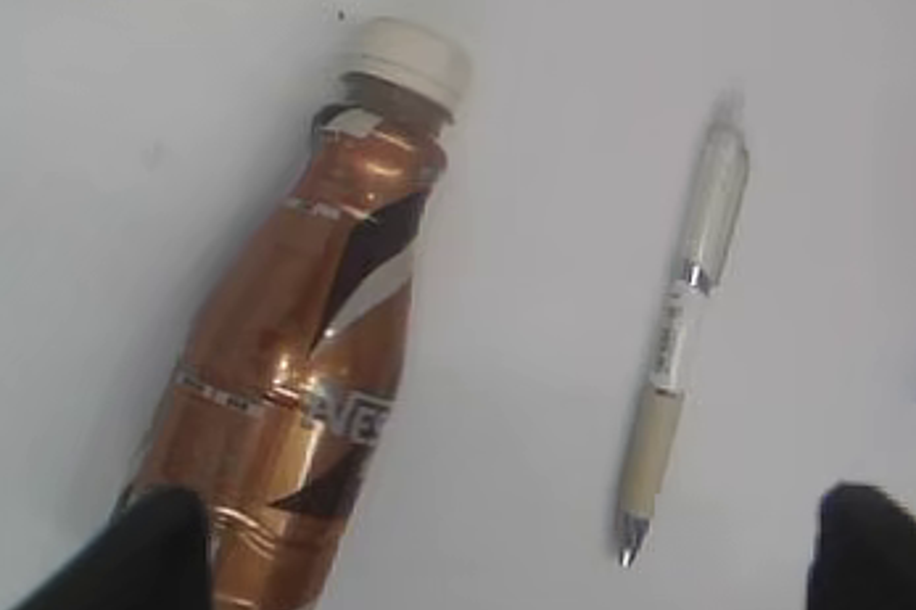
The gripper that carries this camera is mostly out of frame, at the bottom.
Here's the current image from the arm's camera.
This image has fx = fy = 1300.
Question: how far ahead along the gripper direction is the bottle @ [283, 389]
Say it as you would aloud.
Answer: one hundred eighty-four millimetres

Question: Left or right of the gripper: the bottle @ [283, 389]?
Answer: left

